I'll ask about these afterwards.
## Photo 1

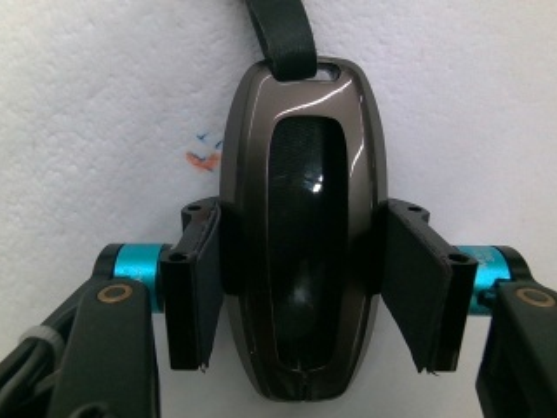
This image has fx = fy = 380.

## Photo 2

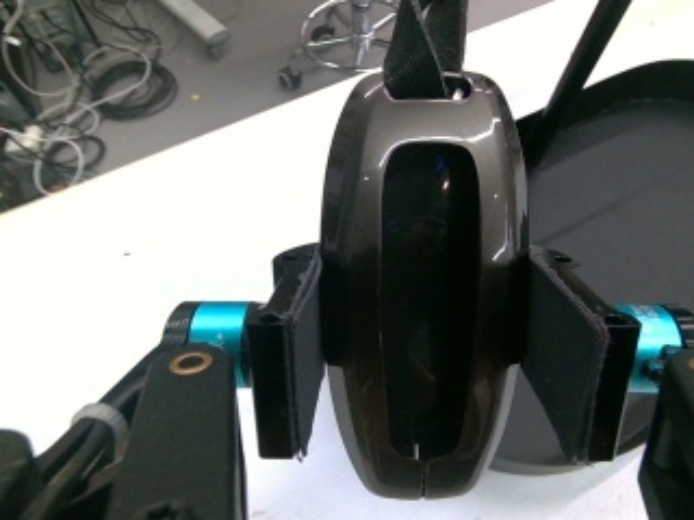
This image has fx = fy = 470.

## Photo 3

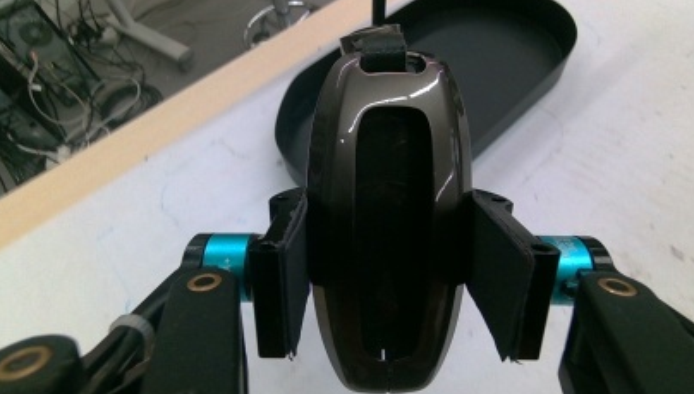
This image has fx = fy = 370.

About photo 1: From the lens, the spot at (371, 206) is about 8.0 centimeters away.
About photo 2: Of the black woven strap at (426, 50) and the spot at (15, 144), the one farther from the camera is the spot at (15, 144).
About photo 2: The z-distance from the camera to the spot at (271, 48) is 138.9 centimeters.
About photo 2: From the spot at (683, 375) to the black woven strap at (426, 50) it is 6.0 centimeters.
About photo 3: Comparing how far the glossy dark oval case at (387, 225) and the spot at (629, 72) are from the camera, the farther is the spot at (629, 72).
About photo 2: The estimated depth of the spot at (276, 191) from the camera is 27.0 centimeters.
